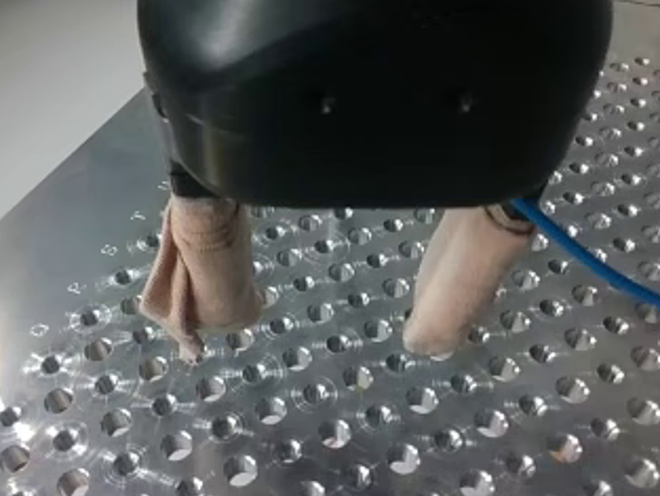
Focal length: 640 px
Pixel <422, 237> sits 0.24 metres from the camera.
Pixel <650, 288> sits 0.22 metres from the camera.
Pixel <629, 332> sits 0.21 metres from the camera.
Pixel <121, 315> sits 0.21 metres from the camera.
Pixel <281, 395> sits 0.19 metres from the camera.
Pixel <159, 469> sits 0.17 metres from the camera.
